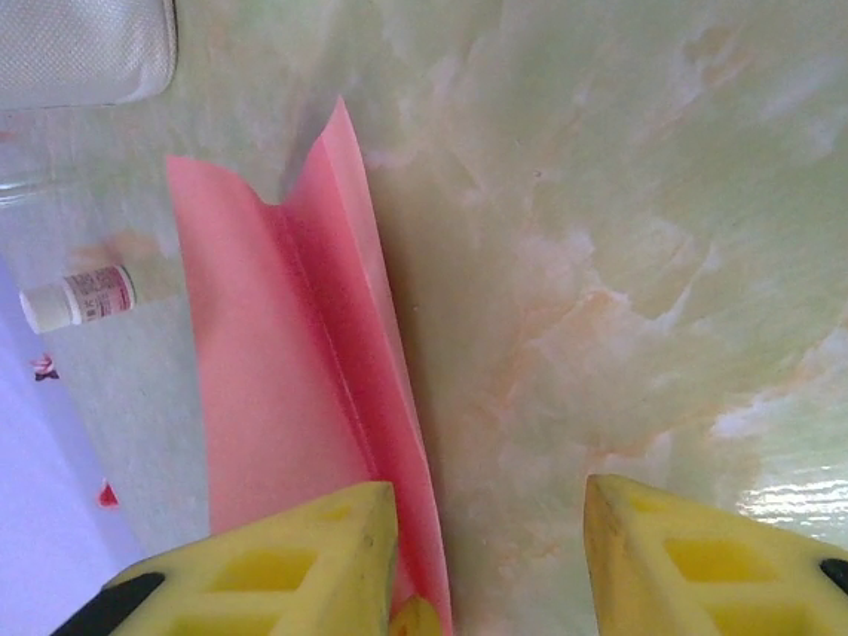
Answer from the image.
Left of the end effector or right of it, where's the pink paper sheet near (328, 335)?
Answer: Left.
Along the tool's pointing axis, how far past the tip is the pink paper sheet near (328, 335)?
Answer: 8.8 cm.
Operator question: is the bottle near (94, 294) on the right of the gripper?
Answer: No.
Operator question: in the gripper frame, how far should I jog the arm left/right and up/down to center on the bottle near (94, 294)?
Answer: Left: 22.4 cm and down: 7.4 cm.
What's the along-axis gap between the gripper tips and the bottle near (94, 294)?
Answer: 22.7 cm.
